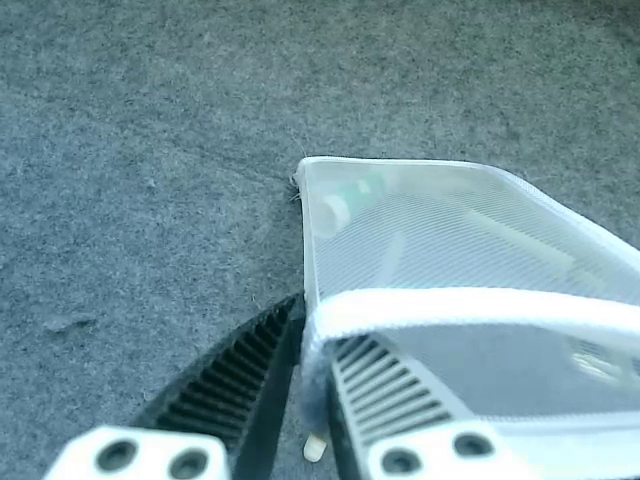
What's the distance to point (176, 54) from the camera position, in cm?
Depth: 31 cm.
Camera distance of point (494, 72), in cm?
Maybe 31 cm.
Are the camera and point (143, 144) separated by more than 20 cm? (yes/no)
Yes.
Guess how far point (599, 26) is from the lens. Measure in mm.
Looks like 316 mm.
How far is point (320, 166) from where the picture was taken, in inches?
Looks like 11 in.
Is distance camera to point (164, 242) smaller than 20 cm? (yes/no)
No.
